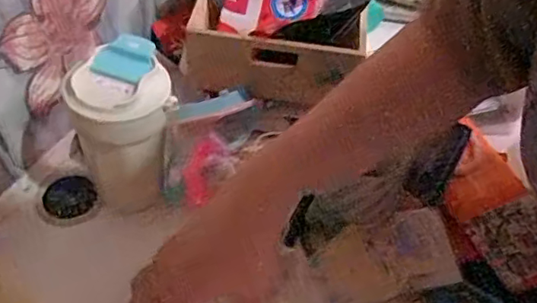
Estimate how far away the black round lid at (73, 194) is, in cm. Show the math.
Endpoints: (42, 197), (97, 197)
Real size: about 5.6 cm
Size in pixels = 97 - 42 = 55 px
Focal length: about 540 px
Distance from the camera = focal length * real size / size in pixels = 540 * 5.6 / 55 = 55.0 cm
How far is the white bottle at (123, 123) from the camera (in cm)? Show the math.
Endpoints: (100, 45), (155, 203)
Real size: about 15.5 cm
Size in pixels = sqrt((155 - 100)^2 + (203 - 45)^2) = 167 px
Distance from the camera = focal length * real size / size in pixels = 540 * 15.5 / 167 = 50.1 cm
